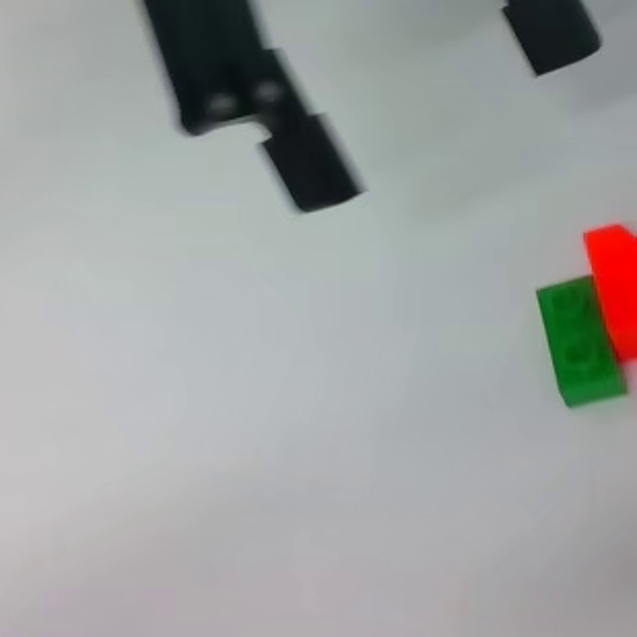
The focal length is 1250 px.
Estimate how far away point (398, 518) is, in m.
0.31
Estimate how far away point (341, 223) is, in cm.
37.4
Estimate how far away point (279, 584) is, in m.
0.31
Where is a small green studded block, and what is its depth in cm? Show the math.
Location: (588, 374)
Opposite edges: (563, 283), (596, 400)
Span in pixels = √((596 − 563)² + (400 − 283)²) = 122 px
True span ≈ 3.0 cm
Depth = focal length × true span / span in pixels = 1250 × 3.0 / 122 = 30.7 cm
